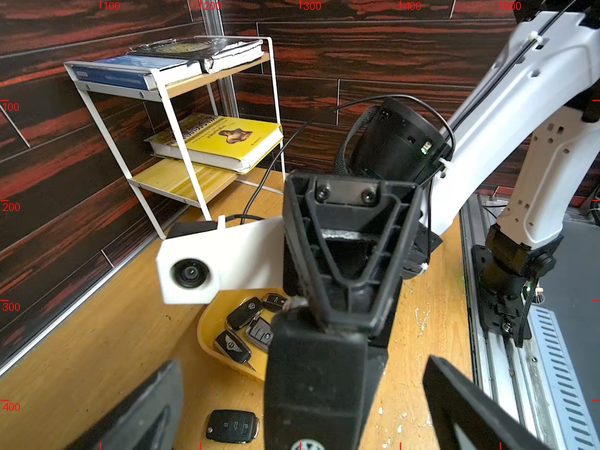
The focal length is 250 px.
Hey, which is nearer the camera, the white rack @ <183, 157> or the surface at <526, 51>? the surface at <526, 51>
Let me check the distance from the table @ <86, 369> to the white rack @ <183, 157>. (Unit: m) 0.363 m
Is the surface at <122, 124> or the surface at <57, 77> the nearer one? the surface at <57, 77>
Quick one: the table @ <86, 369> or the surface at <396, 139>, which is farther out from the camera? the table @ <86, 369>
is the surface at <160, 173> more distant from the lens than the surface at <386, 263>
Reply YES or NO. YES
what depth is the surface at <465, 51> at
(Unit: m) 0.526 m
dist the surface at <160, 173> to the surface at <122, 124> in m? 0.123 m
